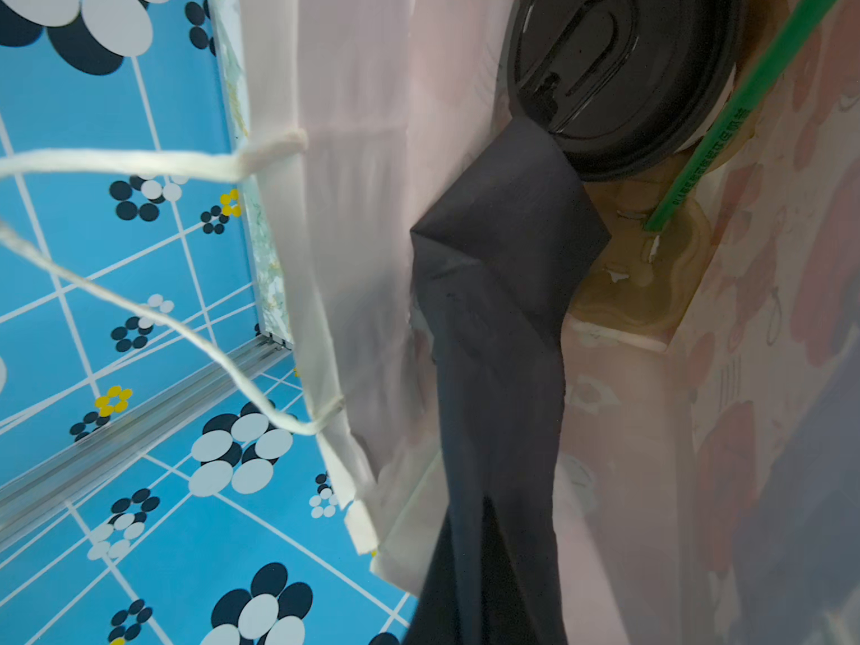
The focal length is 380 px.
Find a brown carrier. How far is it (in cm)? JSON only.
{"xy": [646, 280], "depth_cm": 28.9}
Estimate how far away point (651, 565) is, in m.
0.150
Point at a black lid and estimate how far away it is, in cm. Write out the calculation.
Location: (616, 74)
Edge pixels: (508, 84), (724, 84)
Size in the image = 724 - 508 = 216 px
True size ~ 7.5 cm
Depth = focal length * true size / size in the image = 380 * 7.5 / 216 = 13.2 cm
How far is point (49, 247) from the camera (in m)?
0.360
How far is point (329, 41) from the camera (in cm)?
7.6
